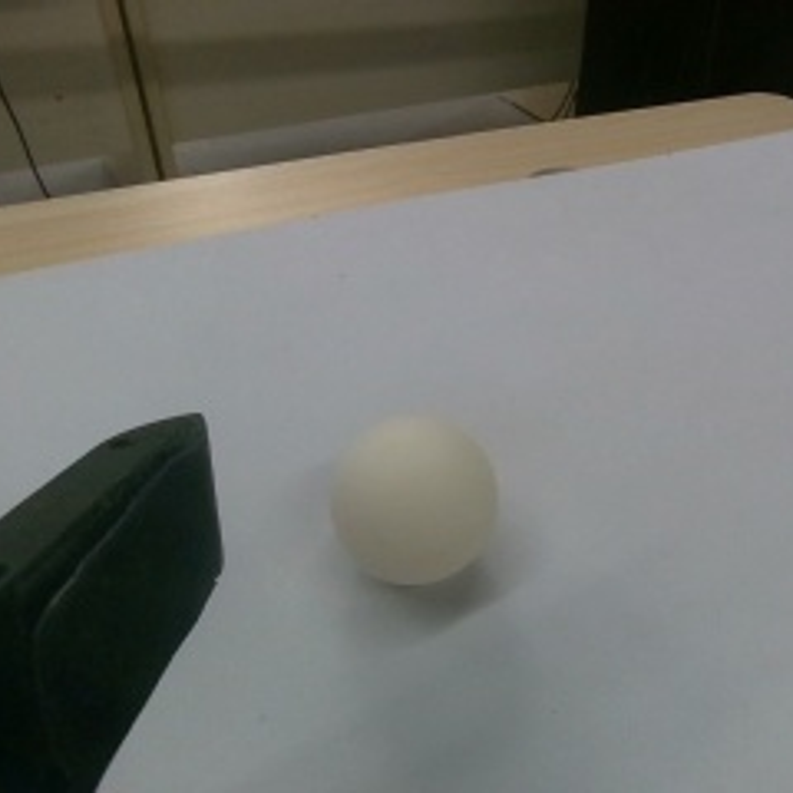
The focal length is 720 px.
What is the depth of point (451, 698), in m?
0.157
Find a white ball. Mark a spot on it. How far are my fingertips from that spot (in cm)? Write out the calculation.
Where the fingertips would meet: at (537, 444), depth ≈ 11.4 cm
White ball: at (414, 480), depth ≈ 15.8 cm
Forward = object depth − fingertip depth = 15.8 − 11.4 = 4.4 cm
Right of the fingertips ≈ -2.3 cm
Down from the fingertips ≈ 1.1 cm
Total distance = √(forward² + right² + down²) = √(4.4² + (-2.3)² + 1.1²) = 5.1 cm
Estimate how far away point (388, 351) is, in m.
0.244
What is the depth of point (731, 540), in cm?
19.4
